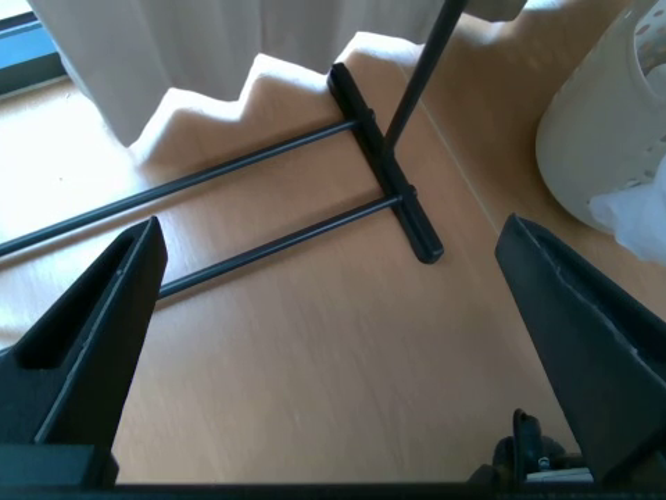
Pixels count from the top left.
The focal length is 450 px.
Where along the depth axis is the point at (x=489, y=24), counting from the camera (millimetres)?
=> 974 mm
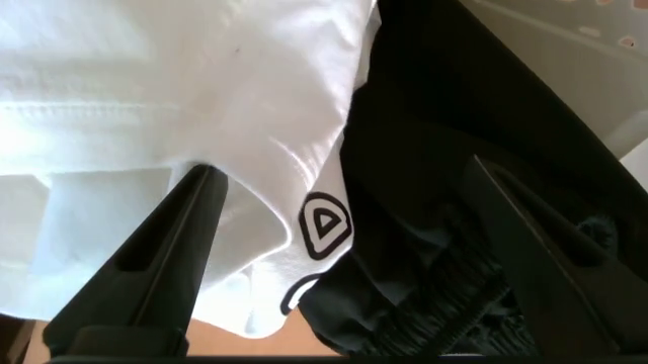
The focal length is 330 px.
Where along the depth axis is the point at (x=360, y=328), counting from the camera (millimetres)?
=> 229 mm
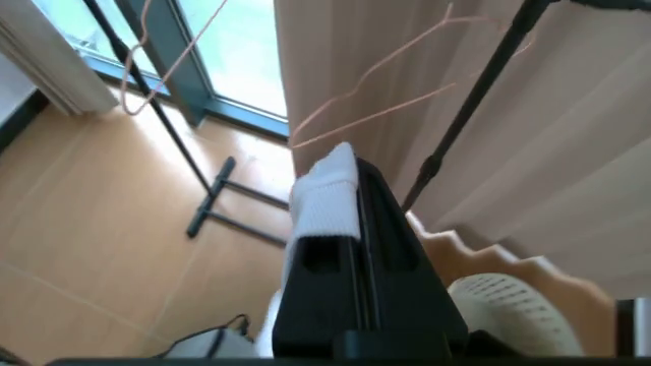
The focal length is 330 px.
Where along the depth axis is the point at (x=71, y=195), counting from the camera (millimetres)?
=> 1488 mm
